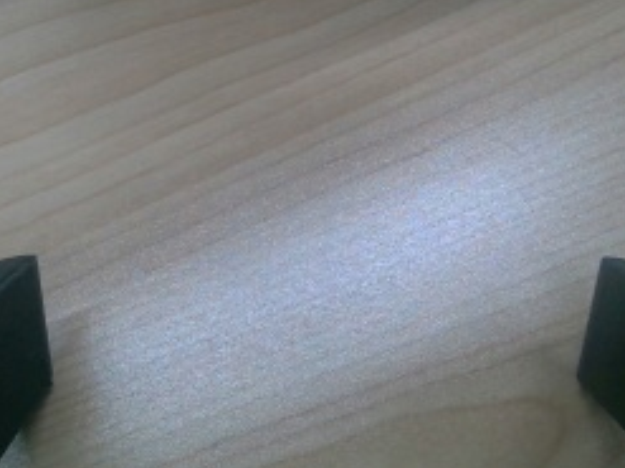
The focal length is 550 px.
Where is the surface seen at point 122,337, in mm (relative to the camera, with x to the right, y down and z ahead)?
(-43, 23, 120)

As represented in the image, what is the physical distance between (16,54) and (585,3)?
0.587 ft

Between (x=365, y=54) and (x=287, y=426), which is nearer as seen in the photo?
(x=287, y=426)

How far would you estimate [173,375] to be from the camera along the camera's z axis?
0.382ft

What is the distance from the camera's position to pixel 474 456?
0.11 meters

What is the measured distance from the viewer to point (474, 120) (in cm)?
15.7

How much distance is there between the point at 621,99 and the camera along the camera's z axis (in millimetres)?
164

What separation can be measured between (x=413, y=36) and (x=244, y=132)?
0.06 metres

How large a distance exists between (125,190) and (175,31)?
2.33 inches

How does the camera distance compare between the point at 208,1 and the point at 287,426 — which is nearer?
the point at 287,426

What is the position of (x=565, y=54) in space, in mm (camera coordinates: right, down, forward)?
(75, -54, 172)

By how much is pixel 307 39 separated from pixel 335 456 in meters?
0.12

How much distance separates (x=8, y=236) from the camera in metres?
0.13

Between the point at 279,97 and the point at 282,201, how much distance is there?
0.04 m

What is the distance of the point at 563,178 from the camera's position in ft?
0.49

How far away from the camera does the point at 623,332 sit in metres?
0.08

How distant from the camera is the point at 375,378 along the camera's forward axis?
0.393ft

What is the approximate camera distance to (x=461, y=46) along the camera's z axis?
0.17m

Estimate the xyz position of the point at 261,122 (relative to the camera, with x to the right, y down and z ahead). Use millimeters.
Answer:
(-14, -31, 152)

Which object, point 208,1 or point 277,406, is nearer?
point 277,406

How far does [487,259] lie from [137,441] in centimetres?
9.0
